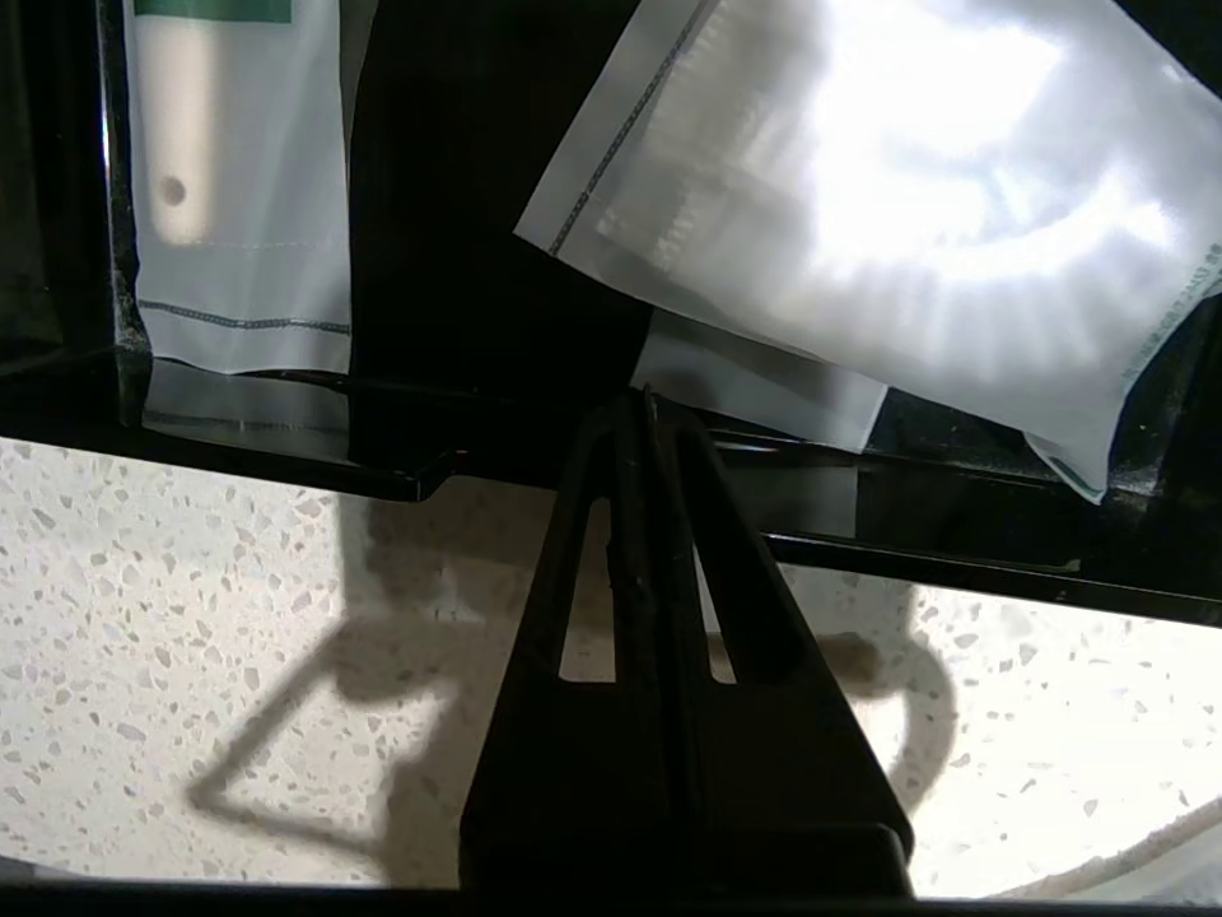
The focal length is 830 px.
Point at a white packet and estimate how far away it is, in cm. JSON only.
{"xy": [234, 59], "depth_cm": 13.8}
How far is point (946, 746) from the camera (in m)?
0.168
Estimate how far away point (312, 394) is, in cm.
16.1
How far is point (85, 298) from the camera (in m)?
0.160
